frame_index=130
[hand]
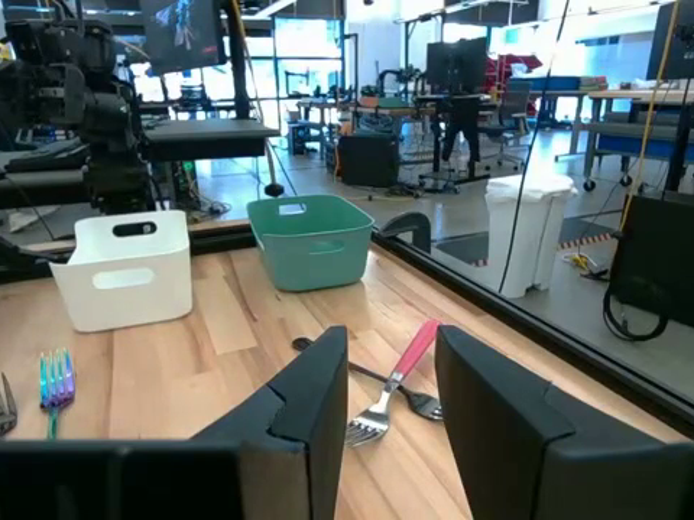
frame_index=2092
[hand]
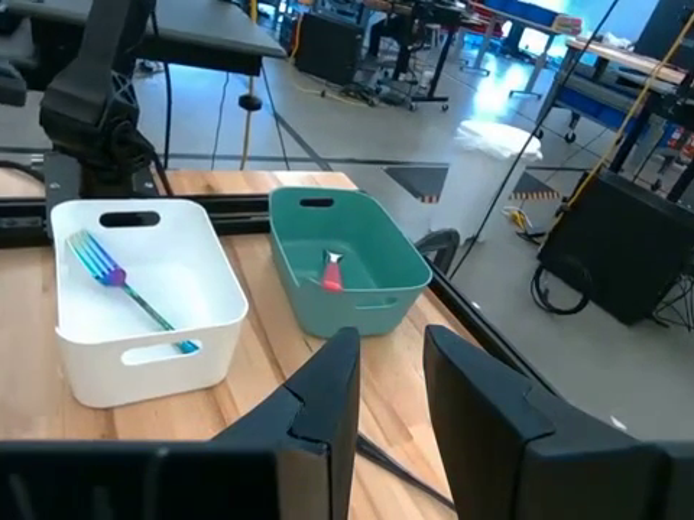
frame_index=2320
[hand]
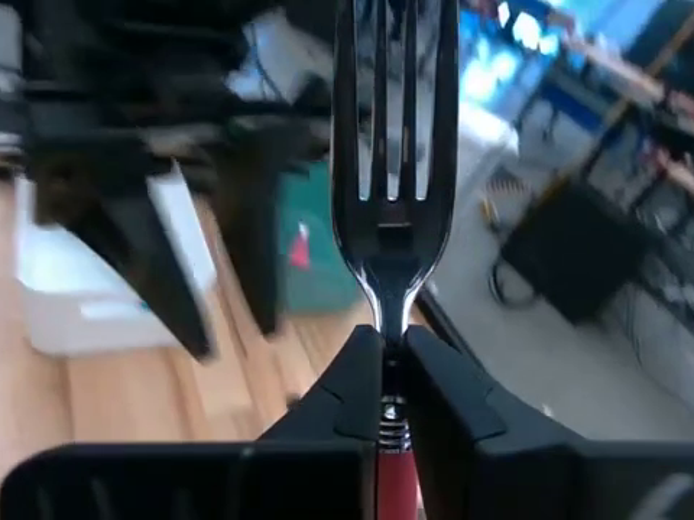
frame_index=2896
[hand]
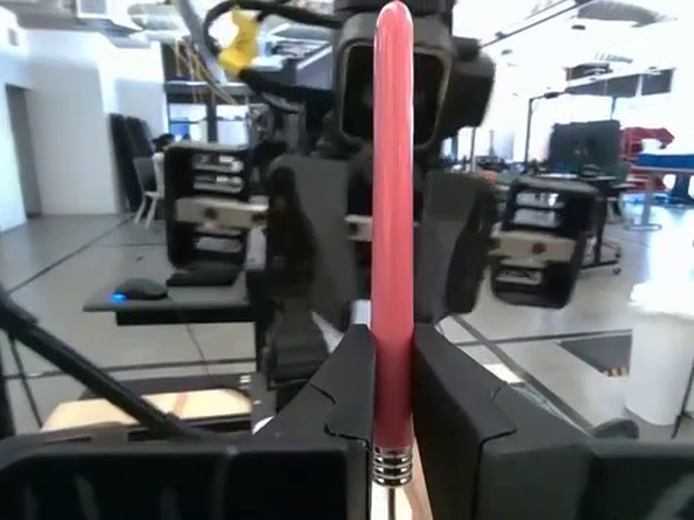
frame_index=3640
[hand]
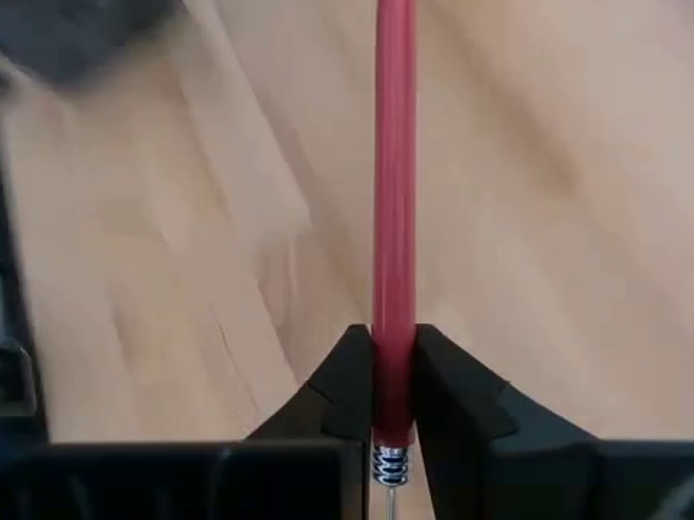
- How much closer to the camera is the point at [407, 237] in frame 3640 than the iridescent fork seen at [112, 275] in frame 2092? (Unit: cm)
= 35.9
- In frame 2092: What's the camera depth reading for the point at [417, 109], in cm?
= 473.4
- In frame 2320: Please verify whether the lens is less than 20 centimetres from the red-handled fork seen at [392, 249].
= yes
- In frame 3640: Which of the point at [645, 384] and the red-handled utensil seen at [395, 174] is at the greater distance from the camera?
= point at [645, 384]
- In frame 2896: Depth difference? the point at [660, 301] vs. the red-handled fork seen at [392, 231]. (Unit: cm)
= 190.2
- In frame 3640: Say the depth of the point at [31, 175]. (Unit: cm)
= 33.9
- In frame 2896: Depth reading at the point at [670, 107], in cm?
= 502.9
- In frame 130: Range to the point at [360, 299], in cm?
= 56.9
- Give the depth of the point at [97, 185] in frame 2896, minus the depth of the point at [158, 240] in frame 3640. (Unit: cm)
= 567.0
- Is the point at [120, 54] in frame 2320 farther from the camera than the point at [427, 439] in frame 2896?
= yes
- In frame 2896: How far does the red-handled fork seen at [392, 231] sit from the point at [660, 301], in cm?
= 234.0
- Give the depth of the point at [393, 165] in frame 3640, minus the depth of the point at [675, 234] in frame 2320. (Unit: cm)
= -236.5
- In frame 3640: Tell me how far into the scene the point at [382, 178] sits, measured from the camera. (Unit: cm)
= 9.9
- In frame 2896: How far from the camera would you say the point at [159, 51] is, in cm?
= 569.1
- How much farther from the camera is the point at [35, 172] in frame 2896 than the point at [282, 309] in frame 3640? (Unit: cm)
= 563.5
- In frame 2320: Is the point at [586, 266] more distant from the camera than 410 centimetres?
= no
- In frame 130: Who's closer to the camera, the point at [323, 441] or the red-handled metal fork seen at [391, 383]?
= point at [323, 441]
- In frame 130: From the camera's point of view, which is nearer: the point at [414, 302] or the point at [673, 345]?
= point at [414, 302]
